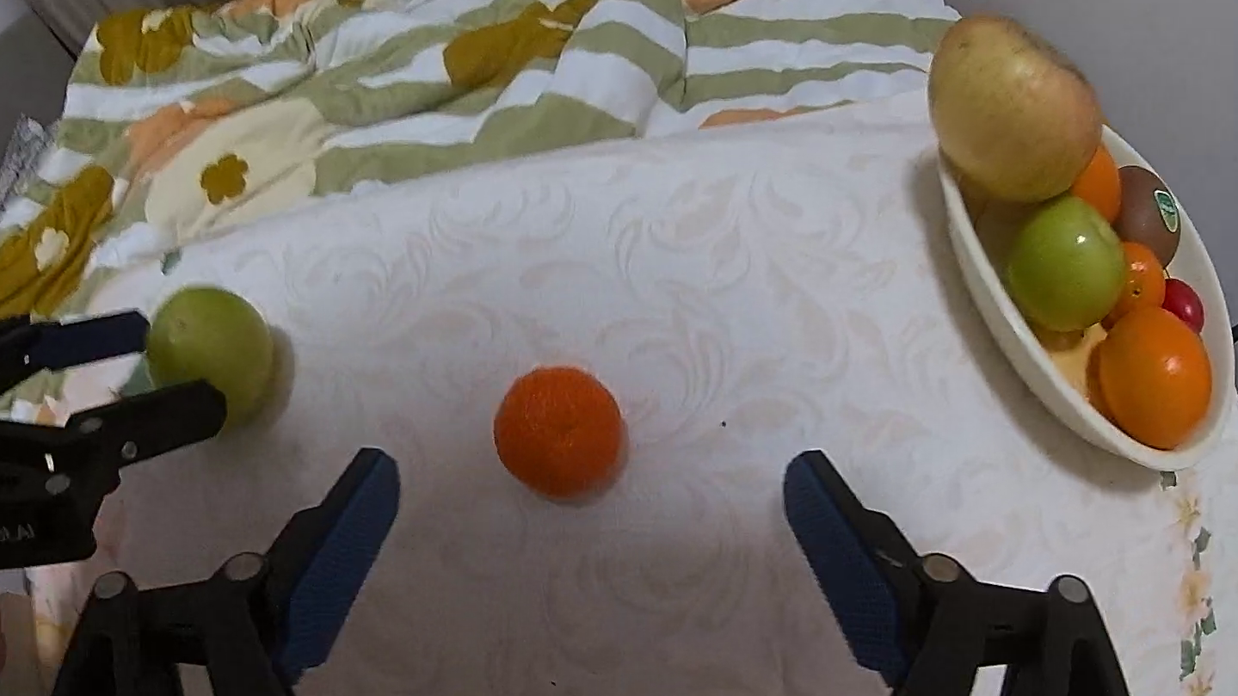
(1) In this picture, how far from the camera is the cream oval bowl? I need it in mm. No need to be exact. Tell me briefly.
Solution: Roughly 128 mm.
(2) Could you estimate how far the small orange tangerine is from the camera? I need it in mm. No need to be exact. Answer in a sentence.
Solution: I'd say 135 mm.
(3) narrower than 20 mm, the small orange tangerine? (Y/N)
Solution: N
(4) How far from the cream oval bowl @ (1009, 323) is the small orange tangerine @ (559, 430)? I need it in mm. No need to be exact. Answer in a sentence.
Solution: My estimate is 144 mm.
